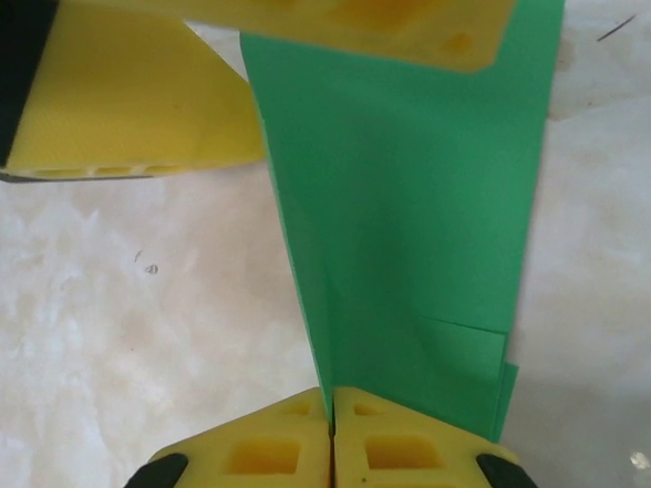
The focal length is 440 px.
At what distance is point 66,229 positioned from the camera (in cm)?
17.8

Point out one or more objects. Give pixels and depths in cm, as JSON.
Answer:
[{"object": "paper", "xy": [421, 194], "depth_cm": 11.6}]

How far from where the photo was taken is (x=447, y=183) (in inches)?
4.51

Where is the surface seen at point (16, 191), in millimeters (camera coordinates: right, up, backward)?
(-144, 24, -203)

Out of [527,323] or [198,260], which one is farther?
[198,260]

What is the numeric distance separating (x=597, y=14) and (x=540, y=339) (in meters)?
0.091

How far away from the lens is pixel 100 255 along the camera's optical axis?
0.542 feet

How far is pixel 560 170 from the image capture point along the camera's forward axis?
108mm

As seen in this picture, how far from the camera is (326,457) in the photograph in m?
0.064

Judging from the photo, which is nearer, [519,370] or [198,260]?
[519,370]

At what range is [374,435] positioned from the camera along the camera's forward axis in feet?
0.227

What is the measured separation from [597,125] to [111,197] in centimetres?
16.8

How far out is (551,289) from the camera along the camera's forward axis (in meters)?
0.100

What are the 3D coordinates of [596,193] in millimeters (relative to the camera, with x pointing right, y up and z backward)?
(65, 12, -103)

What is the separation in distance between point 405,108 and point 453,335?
65mm

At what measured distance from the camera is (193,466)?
0.200 feet

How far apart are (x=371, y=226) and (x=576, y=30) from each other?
79mm

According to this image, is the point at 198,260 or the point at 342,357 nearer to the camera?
the point at 342,357
